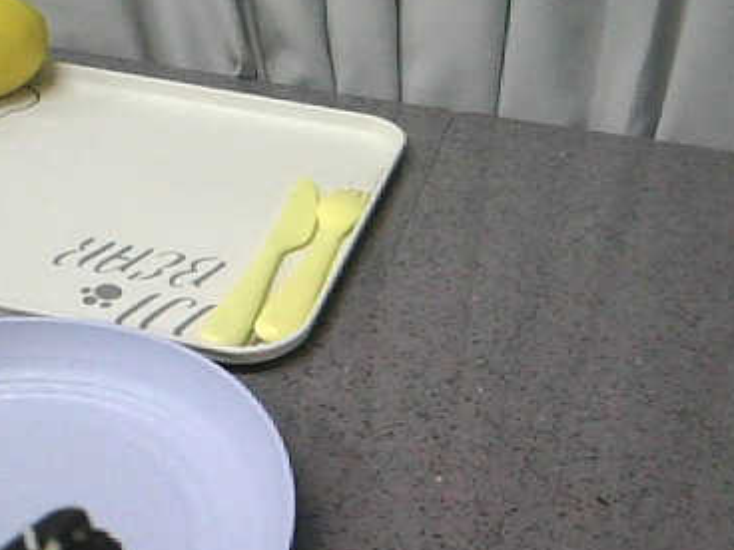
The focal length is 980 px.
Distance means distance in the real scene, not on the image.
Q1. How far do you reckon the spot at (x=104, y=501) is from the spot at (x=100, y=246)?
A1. roughly 18.3 cm

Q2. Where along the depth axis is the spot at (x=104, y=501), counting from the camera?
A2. roughly 38.3 cm

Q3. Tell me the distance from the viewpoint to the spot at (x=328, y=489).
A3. roughly 39.6 cm

